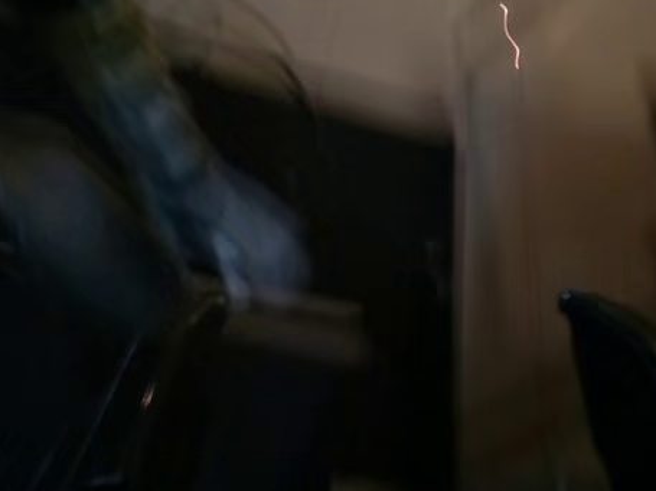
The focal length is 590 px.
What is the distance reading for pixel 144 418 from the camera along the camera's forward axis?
76 mm

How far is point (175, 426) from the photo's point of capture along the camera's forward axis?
0.270 ft

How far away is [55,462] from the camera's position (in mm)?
70

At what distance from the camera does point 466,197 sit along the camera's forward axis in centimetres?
92.7
